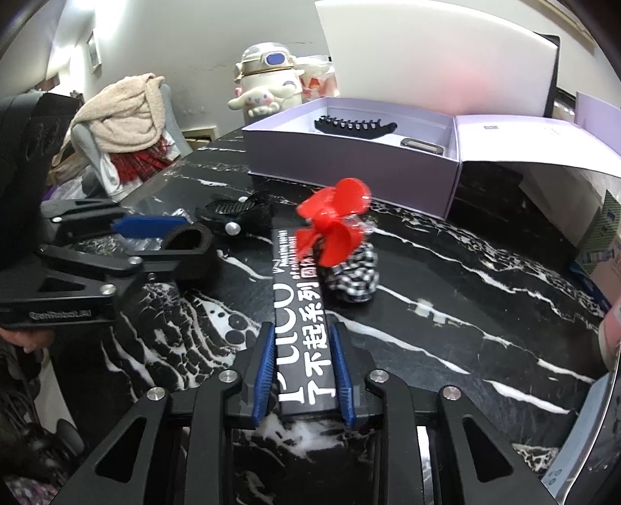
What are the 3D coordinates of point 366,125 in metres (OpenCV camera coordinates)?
(0.082, -0.185, 0.314)

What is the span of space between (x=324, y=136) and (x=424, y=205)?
106mm

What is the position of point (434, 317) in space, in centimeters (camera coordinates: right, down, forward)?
(7.5, 3.8, 13.0)

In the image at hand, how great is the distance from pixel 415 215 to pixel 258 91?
0.260 meters

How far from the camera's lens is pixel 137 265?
10.0 centimetres

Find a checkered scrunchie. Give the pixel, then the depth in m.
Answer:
(354, 272), 0.132 m

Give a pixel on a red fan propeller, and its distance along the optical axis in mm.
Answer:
[332,220], 120 mm

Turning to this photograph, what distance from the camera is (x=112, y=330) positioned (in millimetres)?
132

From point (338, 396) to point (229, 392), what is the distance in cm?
4.1

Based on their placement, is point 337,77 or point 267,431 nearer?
point 267,431

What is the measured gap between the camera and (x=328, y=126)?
13.05 inches

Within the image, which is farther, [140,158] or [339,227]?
[140,158]

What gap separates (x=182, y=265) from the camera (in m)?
0.129

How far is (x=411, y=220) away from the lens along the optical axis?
0.196m

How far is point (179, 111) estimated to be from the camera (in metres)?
0.900

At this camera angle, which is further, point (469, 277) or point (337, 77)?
point (337, 77)

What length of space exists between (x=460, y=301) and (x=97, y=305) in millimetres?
200

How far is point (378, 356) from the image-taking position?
0.117 meters

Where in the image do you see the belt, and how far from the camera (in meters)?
(205, 242), 0.146 meters

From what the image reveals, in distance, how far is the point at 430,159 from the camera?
0.166 metres
